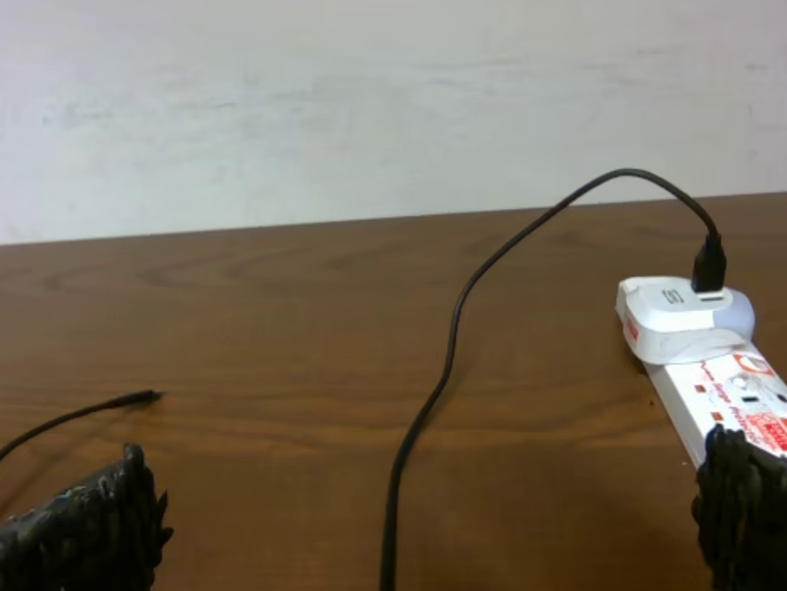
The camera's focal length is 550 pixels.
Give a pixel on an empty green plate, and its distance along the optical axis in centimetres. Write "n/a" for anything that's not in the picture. n/a
